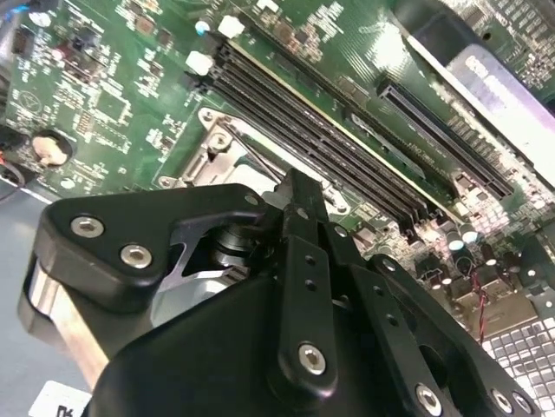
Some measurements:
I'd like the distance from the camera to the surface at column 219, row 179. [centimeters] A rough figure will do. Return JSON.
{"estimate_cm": 20}
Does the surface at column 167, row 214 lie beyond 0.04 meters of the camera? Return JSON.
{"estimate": true}
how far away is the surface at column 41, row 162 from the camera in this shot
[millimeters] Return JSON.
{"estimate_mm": 209}
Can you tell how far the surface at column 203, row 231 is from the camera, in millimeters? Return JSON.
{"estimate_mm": 97}
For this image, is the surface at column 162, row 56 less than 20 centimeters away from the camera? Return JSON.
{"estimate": true}
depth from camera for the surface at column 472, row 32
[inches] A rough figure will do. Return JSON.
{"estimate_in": 3}
